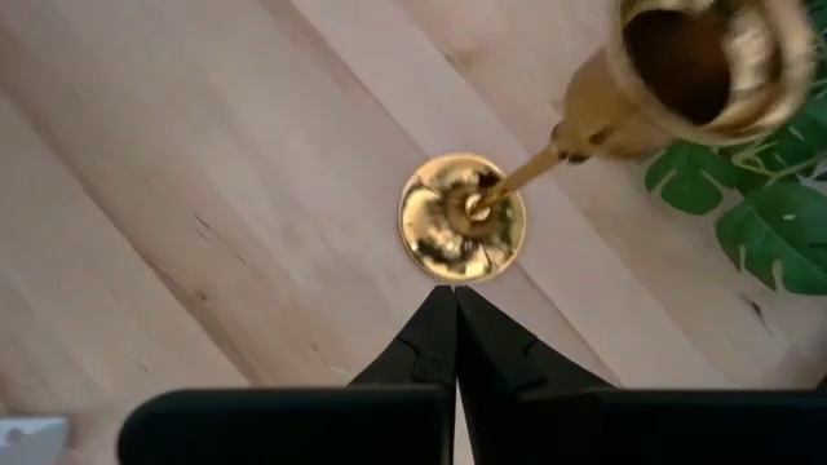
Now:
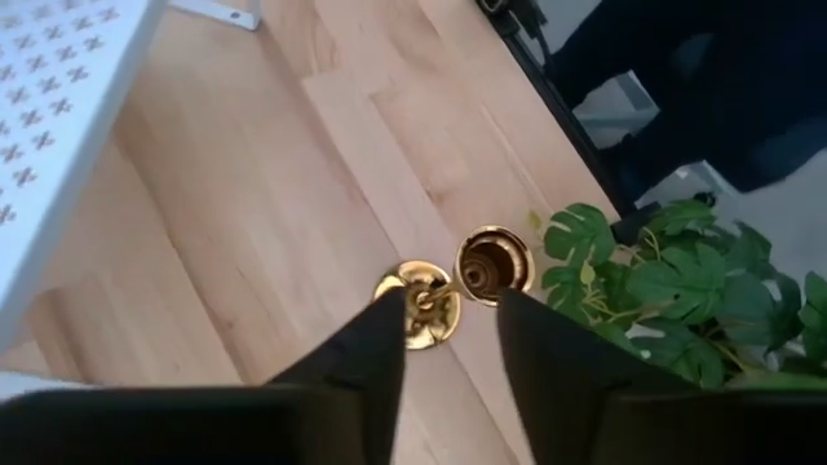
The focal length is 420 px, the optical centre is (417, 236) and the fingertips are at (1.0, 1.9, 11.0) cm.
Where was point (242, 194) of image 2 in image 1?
[178, 108]
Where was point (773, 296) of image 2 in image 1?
out of view
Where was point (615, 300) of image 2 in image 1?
[773, 153]
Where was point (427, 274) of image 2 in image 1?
[466, 171]
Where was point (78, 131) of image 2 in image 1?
out of view
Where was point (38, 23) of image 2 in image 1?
out of view
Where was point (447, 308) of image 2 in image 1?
[509, 216]
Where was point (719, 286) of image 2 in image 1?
out of view
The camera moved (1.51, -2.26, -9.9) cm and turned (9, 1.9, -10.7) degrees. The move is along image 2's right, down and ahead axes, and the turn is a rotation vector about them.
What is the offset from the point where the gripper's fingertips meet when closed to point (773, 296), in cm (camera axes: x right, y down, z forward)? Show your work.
Match in image 1: out of view, so can't triangulate
Estimated depth ≈ 26.5 cm
Right of the camera ≈ 22.8 cm
Down from the camera ≈ 3.8 cm
Offset = (right, down, depth) - fingertips = (22.8, 3.8, 26.5) - (1.0, 1.9, 11.0) = (21.8, 1.9, 15.5) cm
Is that point where the fingertips would close? no
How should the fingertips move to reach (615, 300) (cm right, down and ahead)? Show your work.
Match in image 1: (773, 153)
Lens distortion: small
Corrected for the turn = (773, 153) rotated by (-9, -1.9, 10.7) degrees = (751, 285)
Shift in x = 751 - 615 = 136 px
Pixels from centre = 751 - 417 = 334 px
Depth = (focal length * move right - pixels from centre * move ahead) / shift = (420 * 1.51 - 334 * (-9.9)) / 136 = (634.2 - (-3306.6)) / 136 = 3940.8 / 136 = 29.0 cm
Right of the camera = (x - centre x) * depth / focal length = (615 - 417) * 29.0 / 420 = 13.7 cm
Down from the camera = (y - centre y) * depth / focal length = (300 - 236) * 29.0 / 420 = 4.4 cm
Offset = (right, down, depth) - fingertips = (13.7, 4.4, 29.0) - (1.0, 1.9, 11.0) = (12.7, 2.5, 18.0) cm
Is that point where the fingertips would close? no
